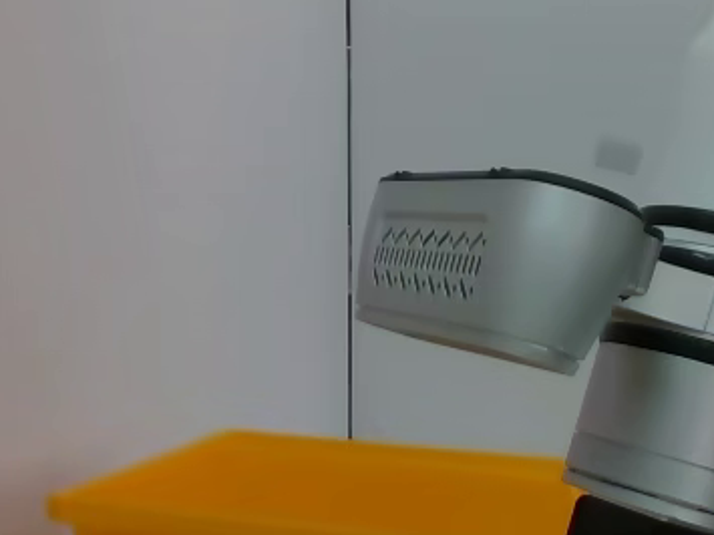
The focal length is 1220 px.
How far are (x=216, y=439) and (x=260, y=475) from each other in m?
0.028

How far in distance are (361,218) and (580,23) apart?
0.688 feet

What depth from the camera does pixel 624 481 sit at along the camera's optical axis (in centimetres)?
30.0

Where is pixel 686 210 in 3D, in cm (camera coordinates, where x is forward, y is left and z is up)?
(31.2, -8.4, 1.5)

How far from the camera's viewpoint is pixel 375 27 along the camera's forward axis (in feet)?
2.951

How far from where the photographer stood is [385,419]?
3.023 feet

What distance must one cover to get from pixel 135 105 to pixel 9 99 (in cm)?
9.9

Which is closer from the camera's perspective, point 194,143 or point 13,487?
point 13,487

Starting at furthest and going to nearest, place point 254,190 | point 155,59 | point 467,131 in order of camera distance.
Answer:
point 467,131 > point 254,190 > point 155,59

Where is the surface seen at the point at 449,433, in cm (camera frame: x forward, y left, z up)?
(90.2, -6.9, -12.3)

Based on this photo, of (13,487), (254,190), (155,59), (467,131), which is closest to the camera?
(13,487)

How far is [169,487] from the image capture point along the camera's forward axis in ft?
1.807

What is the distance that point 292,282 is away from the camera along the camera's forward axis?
2.756ft

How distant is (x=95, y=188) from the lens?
2.089ft

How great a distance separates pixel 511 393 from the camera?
88.2 centimetres

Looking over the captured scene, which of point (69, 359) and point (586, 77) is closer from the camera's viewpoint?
point (69, 359)

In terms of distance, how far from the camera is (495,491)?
544mm

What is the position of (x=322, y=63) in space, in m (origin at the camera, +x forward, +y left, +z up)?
(0.872, 0.024, 0.142)

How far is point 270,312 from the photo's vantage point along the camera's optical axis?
2.658 feet

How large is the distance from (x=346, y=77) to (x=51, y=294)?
0.365m

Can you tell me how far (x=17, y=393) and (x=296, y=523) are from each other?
0.655 ft

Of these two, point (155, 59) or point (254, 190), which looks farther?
point (254, 190)

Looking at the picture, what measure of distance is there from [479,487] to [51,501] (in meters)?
0.187
